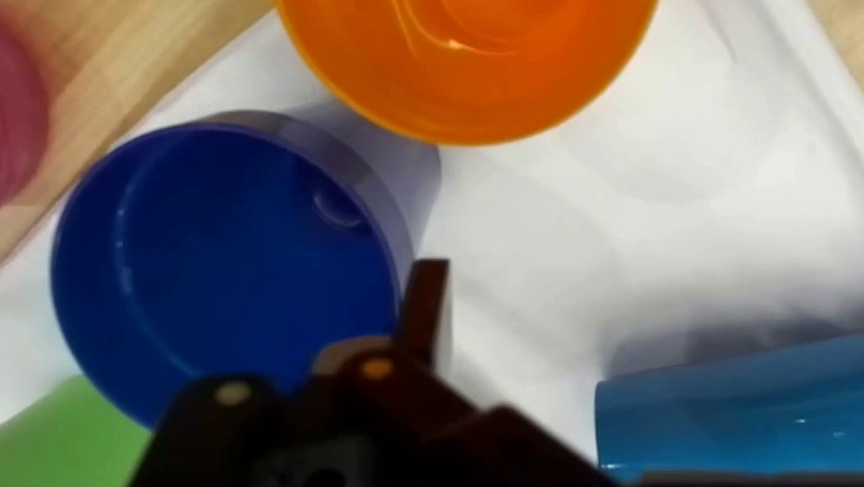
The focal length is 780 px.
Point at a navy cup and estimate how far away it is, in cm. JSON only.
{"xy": [217, 261], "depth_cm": 24.9}
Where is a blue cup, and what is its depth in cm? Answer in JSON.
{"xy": [761, 407], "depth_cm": 30.0}
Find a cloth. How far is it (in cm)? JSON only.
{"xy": [676, 229], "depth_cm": 34.4}
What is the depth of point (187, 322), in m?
0.233
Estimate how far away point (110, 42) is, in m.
0.335
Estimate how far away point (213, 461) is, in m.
0.092
